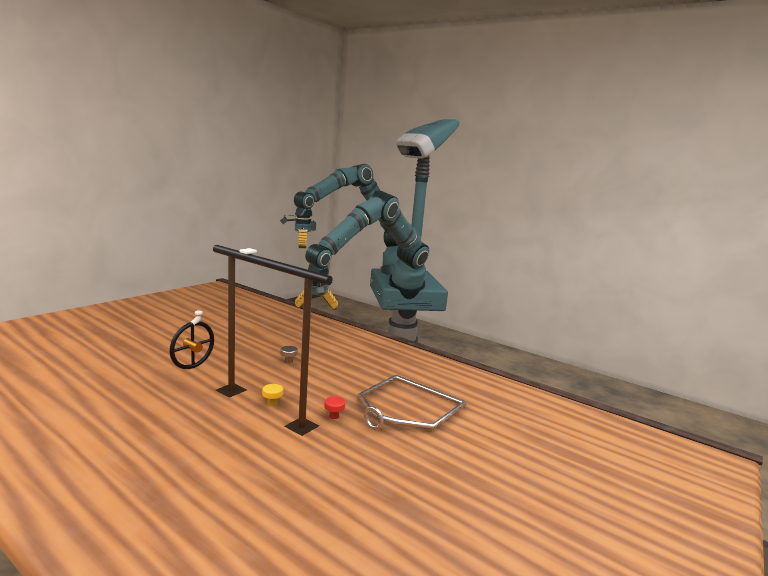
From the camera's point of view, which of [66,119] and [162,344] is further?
[66,119]

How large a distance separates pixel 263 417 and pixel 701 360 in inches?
132.72

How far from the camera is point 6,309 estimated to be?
3.063m

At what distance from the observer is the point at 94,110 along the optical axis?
321.6 centimetres

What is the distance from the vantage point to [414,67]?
4471 millimetres

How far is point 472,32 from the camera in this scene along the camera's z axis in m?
4.113

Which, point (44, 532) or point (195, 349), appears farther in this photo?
point (195, 349)

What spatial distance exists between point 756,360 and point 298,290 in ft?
12.609

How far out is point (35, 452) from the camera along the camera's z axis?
3.858 feet

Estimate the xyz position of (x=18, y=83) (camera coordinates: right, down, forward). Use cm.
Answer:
(-208.3, -116.5, 286.2)

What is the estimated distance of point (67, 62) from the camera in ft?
9.960

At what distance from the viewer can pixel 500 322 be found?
14.467 feet

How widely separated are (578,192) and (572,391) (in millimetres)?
1501

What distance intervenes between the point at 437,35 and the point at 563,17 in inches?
41.81

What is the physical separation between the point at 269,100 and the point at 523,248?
98.56 inches

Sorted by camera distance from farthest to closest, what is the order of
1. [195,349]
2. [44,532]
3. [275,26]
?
[275,26]
[195,349]
[44,532]

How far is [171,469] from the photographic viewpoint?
115.8 cm

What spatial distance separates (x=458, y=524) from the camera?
1.063 meters

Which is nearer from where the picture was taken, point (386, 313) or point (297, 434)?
point (297, 434)

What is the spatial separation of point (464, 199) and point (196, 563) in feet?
12.688

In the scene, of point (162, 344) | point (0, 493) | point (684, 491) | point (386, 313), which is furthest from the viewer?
point (386, 313)

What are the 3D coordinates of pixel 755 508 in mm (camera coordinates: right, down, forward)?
(887, 527, 1200)

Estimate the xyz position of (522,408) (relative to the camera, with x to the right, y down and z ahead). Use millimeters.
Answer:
(437, 380, 1585)
